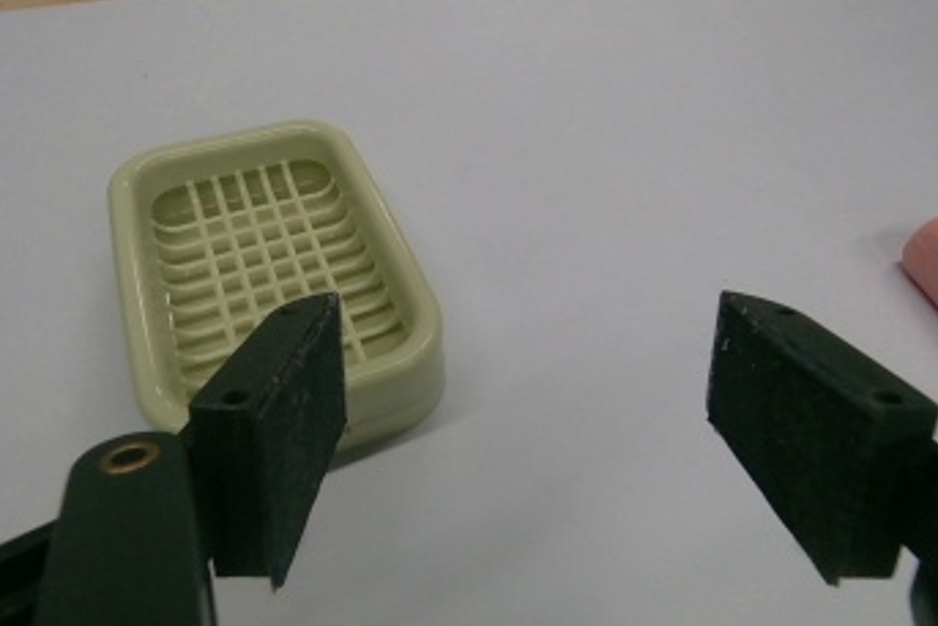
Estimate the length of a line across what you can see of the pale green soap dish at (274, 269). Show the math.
Physical size ≈ 8.6 cm
Edge pixels: (123, 321), (422, 271)
Apparent size = √((422 - 123)² + (321 - 271)²) = 303 px
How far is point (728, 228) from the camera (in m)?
0.25
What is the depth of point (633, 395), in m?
0.20
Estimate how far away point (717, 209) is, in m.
0.26
